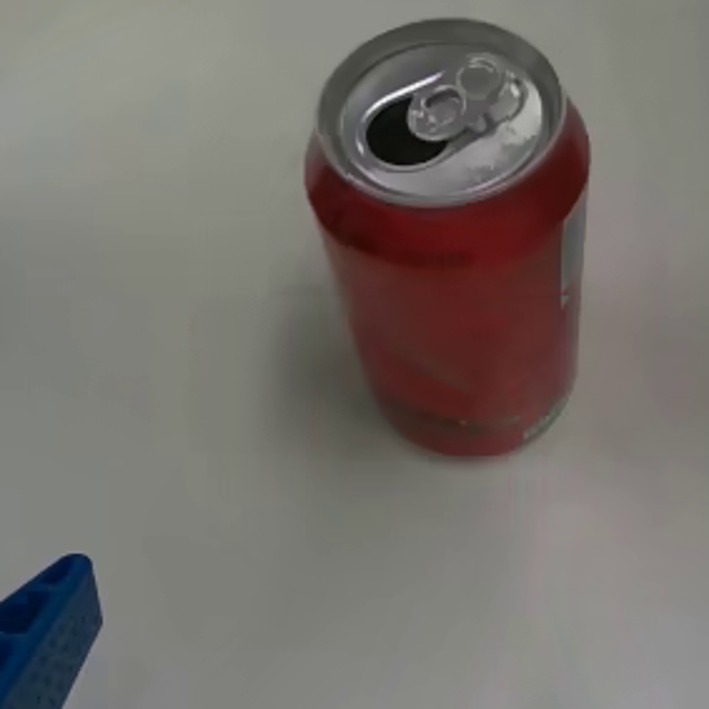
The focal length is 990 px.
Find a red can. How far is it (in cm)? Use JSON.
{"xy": [449, 199], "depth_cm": 20.6}
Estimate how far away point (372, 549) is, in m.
0.29
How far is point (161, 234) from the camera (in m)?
0.36
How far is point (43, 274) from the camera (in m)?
0.36
